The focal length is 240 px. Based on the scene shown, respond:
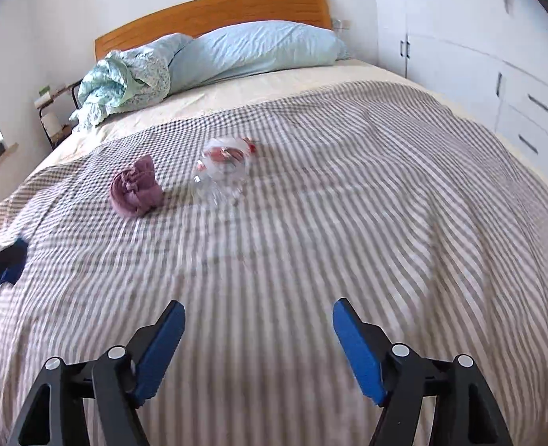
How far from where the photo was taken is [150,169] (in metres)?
0.321

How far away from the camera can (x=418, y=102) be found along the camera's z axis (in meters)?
0.500

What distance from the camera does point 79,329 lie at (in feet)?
0.544

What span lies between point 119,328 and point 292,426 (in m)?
0.166

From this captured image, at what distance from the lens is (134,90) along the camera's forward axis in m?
0.750

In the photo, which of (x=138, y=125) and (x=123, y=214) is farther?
(x=138, y=125)

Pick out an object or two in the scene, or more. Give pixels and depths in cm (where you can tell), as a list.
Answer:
- purple cloth [136, 187]: 29.4 cm
- bottle [221, 167]: 32.3 cm
- wooden headboard [213, 20]
- small shelf [56, 114]
- bedspread [340, 233]: 24.6 cm

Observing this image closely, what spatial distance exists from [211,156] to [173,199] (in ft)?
0.288

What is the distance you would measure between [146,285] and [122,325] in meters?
0.052

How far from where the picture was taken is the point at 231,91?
2.524 ft

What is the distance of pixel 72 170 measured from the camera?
1.592 ft

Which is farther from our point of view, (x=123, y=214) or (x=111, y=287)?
(x=123, y=214)

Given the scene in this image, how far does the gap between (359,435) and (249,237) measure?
0.689 ft

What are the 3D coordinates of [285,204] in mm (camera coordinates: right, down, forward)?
(13, -21, 287)

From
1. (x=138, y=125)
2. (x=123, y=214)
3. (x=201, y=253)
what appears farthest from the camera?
(x=138, y=125)

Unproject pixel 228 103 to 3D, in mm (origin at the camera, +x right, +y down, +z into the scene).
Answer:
(-128, -355, 653)

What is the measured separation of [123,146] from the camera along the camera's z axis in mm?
541

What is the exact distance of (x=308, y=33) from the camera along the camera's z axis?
34.33 inches
